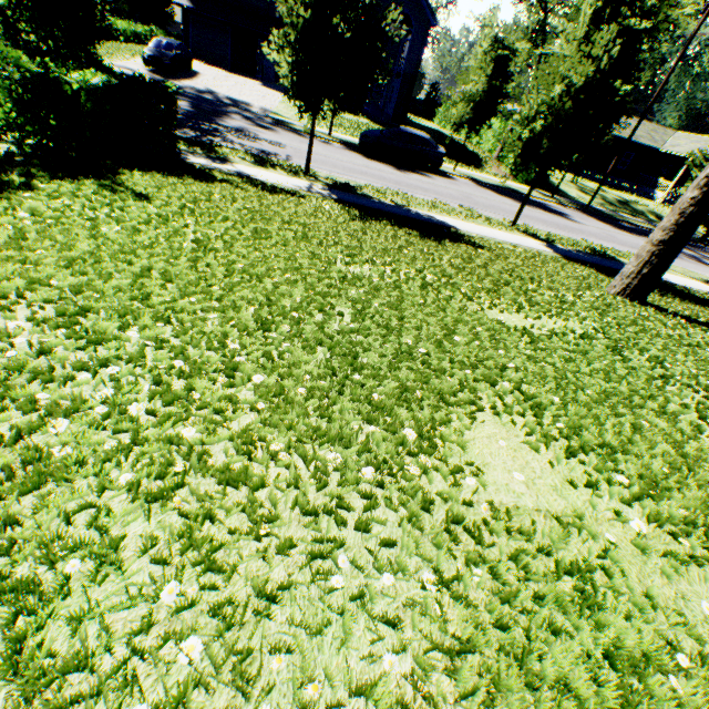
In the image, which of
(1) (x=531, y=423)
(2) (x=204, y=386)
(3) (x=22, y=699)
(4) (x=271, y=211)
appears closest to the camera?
(3) (x=22, y=699)

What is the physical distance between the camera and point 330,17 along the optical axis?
32.6 ft

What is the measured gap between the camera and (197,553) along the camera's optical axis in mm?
1620

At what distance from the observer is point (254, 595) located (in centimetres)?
151

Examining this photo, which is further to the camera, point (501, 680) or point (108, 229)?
point (108, 229)

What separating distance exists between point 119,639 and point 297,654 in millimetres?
670

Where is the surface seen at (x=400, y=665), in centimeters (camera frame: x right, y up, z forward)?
(19, -129, 147)

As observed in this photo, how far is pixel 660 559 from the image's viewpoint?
2.20 meters

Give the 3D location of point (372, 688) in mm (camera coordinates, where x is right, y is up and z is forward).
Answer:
(69, -1263, 1341)

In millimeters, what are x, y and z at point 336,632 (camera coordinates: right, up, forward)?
(-78, -1183, 1512)

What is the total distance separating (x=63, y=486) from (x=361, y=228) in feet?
25.8

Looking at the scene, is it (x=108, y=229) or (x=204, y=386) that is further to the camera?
(x=108, y=229)

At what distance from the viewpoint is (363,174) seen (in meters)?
15.3

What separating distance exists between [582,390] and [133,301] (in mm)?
4430

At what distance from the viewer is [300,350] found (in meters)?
3.18

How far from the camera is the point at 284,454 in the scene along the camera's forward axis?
2.12 meters

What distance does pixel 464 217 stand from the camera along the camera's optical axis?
42.6 feet

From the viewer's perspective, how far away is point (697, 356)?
585 centimetres

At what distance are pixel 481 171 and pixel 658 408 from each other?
87.6 ft

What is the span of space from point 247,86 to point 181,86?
6521 mm

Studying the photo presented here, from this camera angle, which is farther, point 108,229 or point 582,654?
point 108,229

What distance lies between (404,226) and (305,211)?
120 inches

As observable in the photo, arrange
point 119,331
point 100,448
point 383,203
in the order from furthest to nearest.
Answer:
1. point 383,203
2. point 119,331
3. point 100,448
